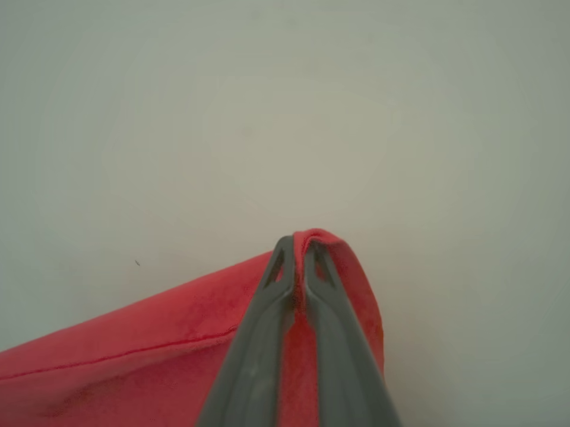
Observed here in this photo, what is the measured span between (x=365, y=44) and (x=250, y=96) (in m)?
0.11

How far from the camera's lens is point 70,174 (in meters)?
0.35

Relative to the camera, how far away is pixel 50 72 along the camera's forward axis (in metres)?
0.33

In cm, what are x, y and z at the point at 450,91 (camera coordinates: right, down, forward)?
(13.8, -10.2, 22.9)

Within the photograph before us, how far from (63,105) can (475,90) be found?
0.42 m

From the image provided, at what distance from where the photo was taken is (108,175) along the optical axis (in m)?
0.34

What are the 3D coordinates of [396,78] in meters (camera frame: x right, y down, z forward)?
(0.096, -0.116, 0.240)

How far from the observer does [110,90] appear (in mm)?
319

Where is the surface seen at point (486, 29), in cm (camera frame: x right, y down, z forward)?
(15.8, -14.5, 21.0)

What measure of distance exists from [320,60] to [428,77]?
0.306ft

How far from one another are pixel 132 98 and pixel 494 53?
1.115 feet

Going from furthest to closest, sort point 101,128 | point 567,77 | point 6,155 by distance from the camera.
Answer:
point 6,155 > point 101,128 > point 567,77

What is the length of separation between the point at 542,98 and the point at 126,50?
15.21 inches

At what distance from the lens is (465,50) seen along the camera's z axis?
218 mm

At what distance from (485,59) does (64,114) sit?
42.7cm

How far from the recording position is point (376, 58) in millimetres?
241

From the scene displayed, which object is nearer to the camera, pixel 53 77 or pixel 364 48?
pixel 364 48

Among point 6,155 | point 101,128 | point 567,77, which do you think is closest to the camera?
point 567,77

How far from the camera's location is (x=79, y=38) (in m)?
0.31

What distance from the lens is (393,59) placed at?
237 mm

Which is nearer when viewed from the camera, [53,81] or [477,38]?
[477,38]

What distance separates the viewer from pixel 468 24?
0.698 feet
